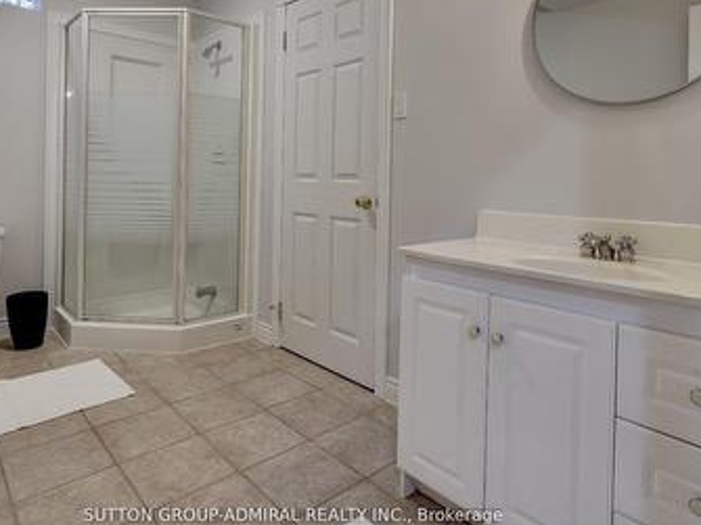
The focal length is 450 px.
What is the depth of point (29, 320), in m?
2.645
